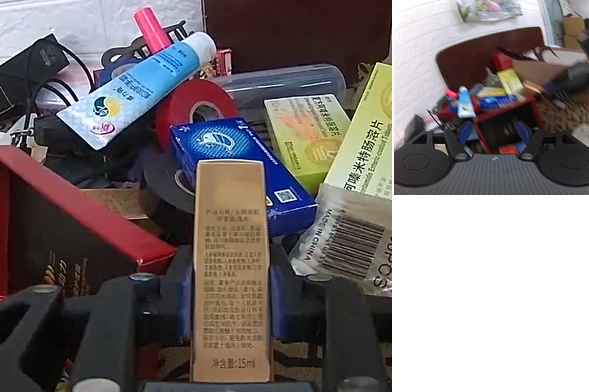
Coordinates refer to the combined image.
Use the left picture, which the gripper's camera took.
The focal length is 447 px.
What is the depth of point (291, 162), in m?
0.27
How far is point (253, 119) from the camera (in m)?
0.34
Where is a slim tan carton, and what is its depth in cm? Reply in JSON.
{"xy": [231, 272], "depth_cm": 10.9}
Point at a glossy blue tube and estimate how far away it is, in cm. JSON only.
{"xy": [136, 98], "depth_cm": 26.5}
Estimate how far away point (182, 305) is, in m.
0.09
